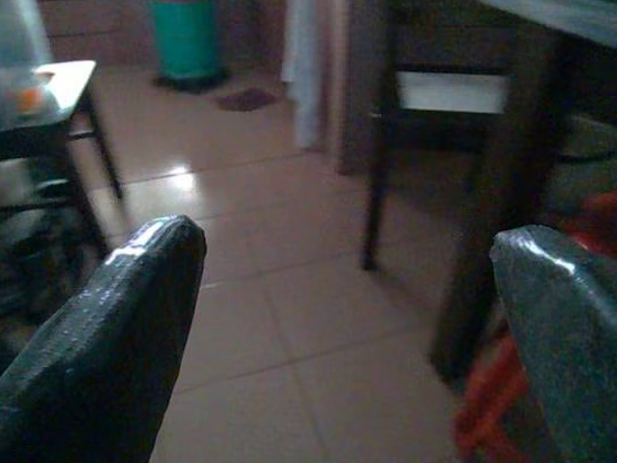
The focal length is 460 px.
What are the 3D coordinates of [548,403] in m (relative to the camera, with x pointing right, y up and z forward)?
(0.042, -0.030, 0.081)

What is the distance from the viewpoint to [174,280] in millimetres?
84

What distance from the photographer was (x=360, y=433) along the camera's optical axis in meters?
0.88

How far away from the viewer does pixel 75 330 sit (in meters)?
0.06

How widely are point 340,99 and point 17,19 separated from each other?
0.85 m

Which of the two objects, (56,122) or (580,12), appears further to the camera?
(56,122)

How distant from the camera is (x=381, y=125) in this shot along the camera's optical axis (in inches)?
37.30

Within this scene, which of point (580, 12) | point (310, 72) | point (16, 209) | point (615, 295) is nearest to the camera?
point (615, 295)

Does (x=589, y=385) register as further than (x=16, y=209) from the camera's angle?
No

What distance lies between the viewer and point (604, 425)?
0.223 feet

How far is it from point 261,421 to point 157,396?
2.906ft

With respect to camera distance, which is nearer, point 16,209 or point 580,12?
point 580,12

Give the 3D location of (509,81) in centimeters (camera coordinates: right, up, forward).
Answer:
(26.0, 19.4, 59.4)

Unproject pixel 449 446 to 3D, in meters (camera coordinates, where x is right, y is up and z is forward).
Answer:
(0.259, -0.394, 0.861)

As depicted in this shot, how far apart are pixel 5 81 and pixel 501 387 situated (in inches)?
42.15

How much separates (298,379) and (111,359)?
3.089 ft

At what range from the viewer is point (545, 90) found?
540 millimetres

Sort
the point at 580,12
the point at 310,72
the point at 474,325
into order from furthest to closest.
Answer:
the point at 310,72
the point at 474,325
the point at 580,12

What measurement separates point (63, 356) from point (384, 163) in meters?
0.98

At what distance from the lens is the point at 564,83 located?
1.739 feet

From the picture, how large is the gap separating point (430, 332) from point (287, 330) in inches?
12.70

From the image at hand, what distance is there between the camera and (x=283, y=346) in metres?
1.02

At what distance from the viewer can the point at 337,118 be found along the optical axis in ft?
4.78
